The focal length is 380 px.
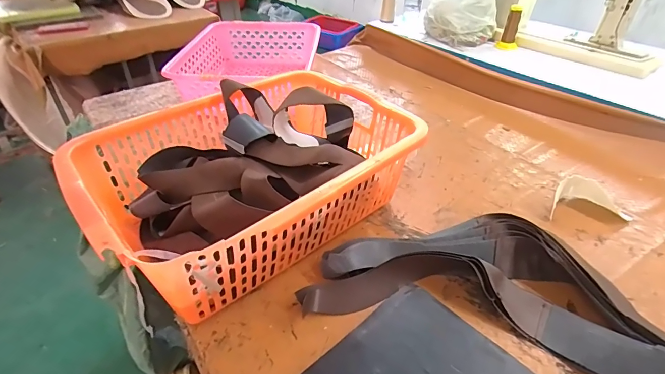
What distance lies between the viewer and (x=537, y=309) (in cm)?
48.6

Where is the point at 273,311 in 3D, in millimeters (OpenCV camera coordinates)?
(-76, 161, 493)

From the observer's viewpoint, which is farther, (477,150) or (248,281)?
(477,150)

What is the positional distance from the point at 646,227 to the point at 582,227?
105 millimetres

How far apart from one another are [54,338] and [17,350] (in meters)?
0.095

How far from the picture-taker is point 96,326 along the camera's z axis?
126.1 cm

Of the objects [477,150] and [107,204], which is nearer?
[107,204]

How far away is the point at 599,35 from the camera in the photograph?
41.36 inches

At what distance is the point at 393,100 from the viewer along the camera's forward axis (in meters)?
1.000

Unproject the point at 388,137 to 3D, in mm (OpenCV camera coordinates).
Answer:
(93, -82, 628)

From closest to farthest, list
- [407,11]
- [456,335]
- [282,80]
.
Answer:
[456,335]
[282,80]
[407,11]

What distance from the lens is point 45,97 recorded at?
4.620 ft

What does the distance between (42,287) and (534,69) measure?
1713mm

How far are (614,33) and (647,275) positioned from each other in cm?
80.2

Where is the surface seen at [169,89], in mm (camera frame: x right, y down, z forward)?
(-449, -267, 1045)

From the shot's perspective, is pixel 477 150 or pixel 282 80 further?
pixel 477 150

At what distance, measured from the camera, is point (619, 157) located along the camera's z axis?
0.812m

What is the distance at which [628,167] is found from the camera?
79.4 cm

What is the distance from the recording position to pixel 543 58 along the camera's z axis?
1043 millimetres

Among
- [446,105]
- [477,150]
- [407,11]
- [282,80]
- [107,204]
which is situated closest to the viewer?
[107,204]

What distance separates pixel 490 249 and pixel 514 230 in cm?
4.9

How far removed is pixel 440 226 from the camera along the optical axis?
619 millimetres

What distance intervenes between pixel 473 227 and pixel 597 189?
0.233m
